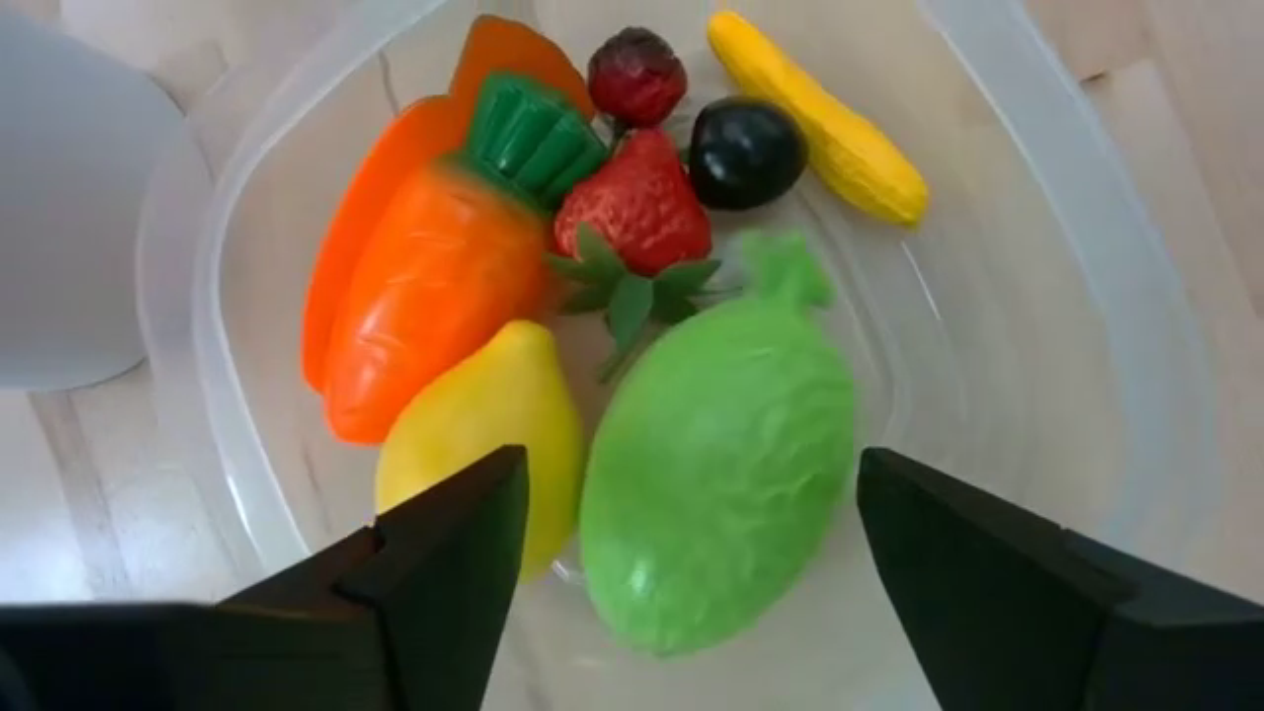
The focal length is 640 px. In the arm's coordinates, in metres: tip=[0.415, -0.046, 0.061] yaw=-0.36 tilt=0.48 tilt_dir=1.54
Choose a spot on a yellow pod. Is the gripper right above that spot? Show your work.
Yellow pod: pixel (820, 119)
Going straight down, the gripper lands at: (707, 463)
Gap right in the image ≈ 0.029 m
Gap up in the image ≈ 0.087 m
Image right, in the arm's axes = (cos(yaw), sin(yaw)) = (cos(-0.36), sin(-0.36)) = (0.936, -0.352)
Image up, in the arm's axes = (-sin(yaw), cos(yaw)) = (0.352, 0.936)
Move = gap right × image right + gap up × image up = 0.029 × (0.936, -0.352) + 0.087 × (0.352, 0.936) = (0.058, 0.071) m
Goal = tip + move = (0.415, -0.046) + (0.058, 0.071) = (0.473, 0.025) m
Distance to move = √(0.058² + 0.071²) = 0.092 m
Lined up (within 0.02 m)? 0.092 ≥ 0.02, so no
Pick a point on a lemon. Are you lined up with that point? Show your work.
Lemon: pixel (474, 435)
Going straight down, the gripper lands at: (707, 463)
Gap right in the image ≈ -0.051 m
Gap up in the image ≈ 0.007 m
Image right, in the arm's axes = (cos(yaw), sin(yaw)) = (cos(-0.36), sin(-0.36)) = (0.936, -0.352)
Image up, in the arm's axes = (-sin(yaw), cos(yaw)) = (0.352, 0.936)
Move = gap right × image right + gap up × image up = -0.051 × (0.936, -0.352) + 0.007 × (0.352, 0.936) = (-0.045, 0.025) m
Goal = tip + move = (0.415, -0.046) + (-0.045, 0.025) = (0.370, -0.021) m
Distance to move = √((-0.045)² + 0.025²) = 0.051 m
Lined up (within 0.02 m)? 0.051 ≥ 0.02, so no
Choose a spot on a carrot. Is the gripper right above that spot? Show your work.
Carrot: pixel (427, 277)
Going straight down, the gripper lands at: (707, 463)
Gap right in the image ≈ -0.066 m
Gap up in the image ≈ 0.044 m
Image right, in the arm's axes = (cos(yaw), sin(yaw)) = (cos(-0.36), sin(-0.36)) = (0.936, -0.352)
Image up, in the arm's axes = (-sin(yaw), cos(yaw)) = (0.352, 0.936)
Move = gap right × image right + gap up × image up = -0.066 × (0.936, -0.352) + 0.044 × (0.352, 0.936) = (-0.046, 0.064) m
Goal = tip + move = (0.415, -0.046) + (-0.046, 0.064) = (0.369, 0.018) m
Distance to move = √((-0.046)² + 0.064²) = 0.079 m
Lined up (within 0.02 m)? 0.079 ≥ 0.02, so no
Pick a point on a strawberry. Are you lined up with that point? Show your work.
Strawberry: pixel (636, 218)
Going straight down, the gripper lands at: (707, 463)
Gap right in the image ≈ -0.017 m
Gap up in the image ≈ 0.060 m
Image right, in the arm's axes = (cos(yaw), sin(yaw)) = (cos(-0.36), sin(-0.36)) = (0.936, -0.352)
Image up, in the arm's axes = (-sin(yaw), cos(yaw)) = (0.352, 0.936)
Move = gap right × image right + gap up × image up = -0.017 × (0.936, -0.352) + 0.060 × (0.352, 0.936) = (0.005, 0.062) m
Goal = tip + move = (0.415, -0.046) + (0.005, 0.062) = (0.420, 0.016) m
Distance to move = √(0.005² + 0.062²) = 0.062 m
Lined up (within 0.02 m)? 0.062 ≥ 0.02, so no
